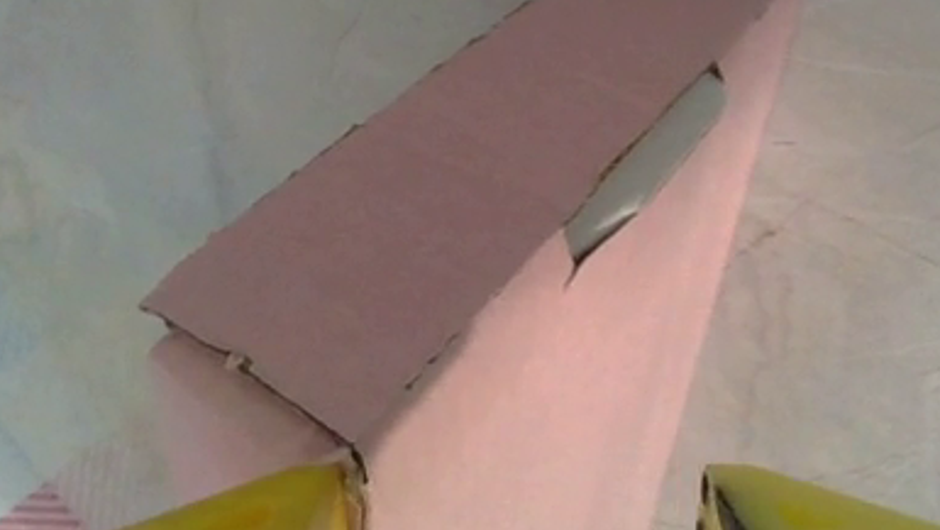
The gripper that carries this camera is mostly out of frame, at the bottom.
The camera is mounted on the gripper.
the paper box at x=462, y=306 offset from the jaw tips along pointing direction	0.023 meters
